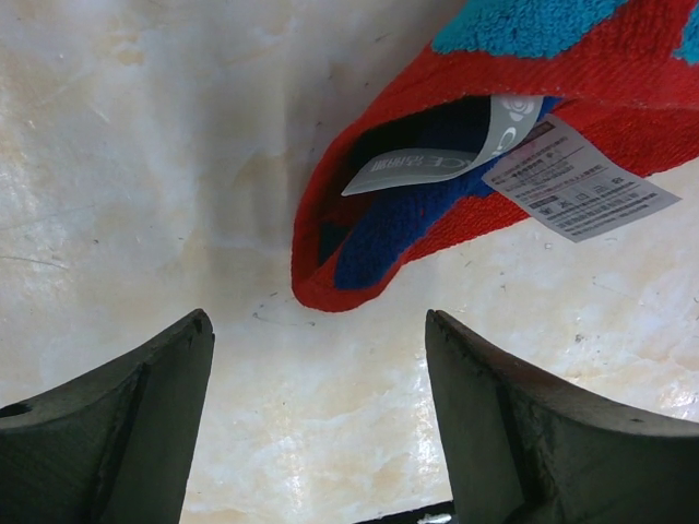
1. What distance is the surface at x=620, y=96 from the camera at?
approx. 10.2 cm
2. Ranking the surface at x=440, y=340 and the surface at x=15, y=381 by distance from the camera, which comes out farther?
the surface at x=15, y=381
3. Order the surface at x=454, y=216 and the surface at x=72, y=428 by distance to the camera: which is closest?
the surface at x=72, y=428
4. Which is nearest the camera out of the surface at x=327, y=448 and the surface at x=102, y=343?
the surface at x=102, y=343
